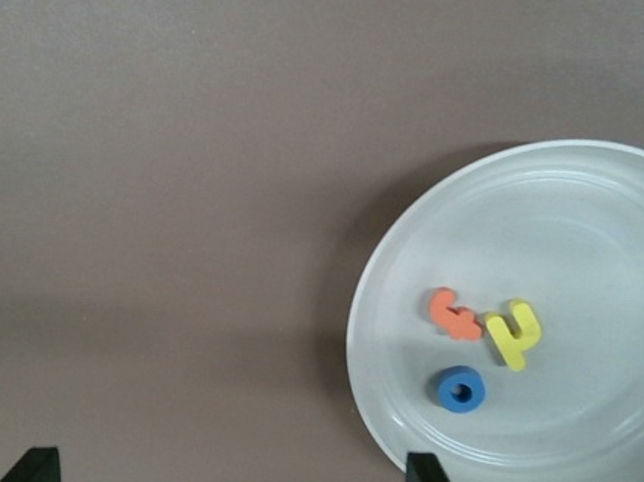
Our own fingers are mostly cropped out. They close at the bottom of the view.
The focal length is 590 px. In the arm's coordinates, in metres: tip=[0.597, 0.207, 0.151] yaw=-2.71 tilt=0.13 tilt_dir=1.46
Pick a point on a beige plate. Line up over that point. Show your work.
Beige plate: pixel (637, 232)
Where the gripper would land: (273, 297)
Error right in the picture: about 0.180 m
Error up in the picture: about 0.038 m
Picture right, in the arm's axes = (cos(yaw), sin(yaw)) = (cos(-2.71), sin(-2.71)) = (-0.908, -0.418)
Picture up, in the arm's axes = (-sin(yaw), cos(yaw)) = (0.418, -0.908)
Move = error right * picture right + error up * picture up = 0.180 * (-0.908, -0.418) + 0.038 * (0.418, -0.908) = (-0.148, -0.110) m
New position = tip + move = (0.597, 0.207) + (-0.148, -0.110) = (0.449, 0.097) m
Length of the move = sqrt((-0.148)^2 + (-0.110)^2) = 0.184 m
Lined up to begin with (within 0.02 m)? 0.184 >= 0.02, so no
